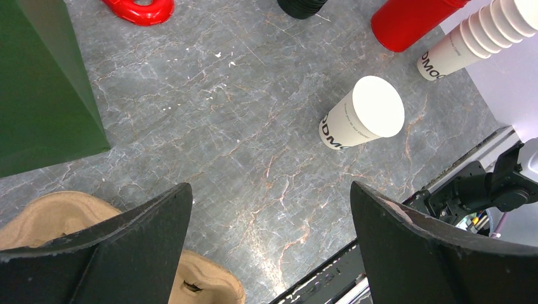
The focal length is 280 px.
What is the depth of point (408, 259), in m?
0.08
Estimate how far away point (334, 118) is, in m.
0.41
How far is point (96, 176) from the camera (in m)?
0.32
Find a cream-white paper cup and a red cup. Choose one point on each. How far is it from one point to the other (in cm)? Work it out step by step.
Cream-white paper cup: at (365, 118), depth ≈ 35.3 cm
Red cup: at (406, 18), depth ≈ 52.3 cm
Offset in the image plane ≈ 25.5 cm
Depth offset = 52.3 - 35.3 = 17.0 cm
Distance = sqrt(offset in the image plane^2 + depth offset^2) = sqrt(25.5^2 + 17.0^2) = 30.6 cm
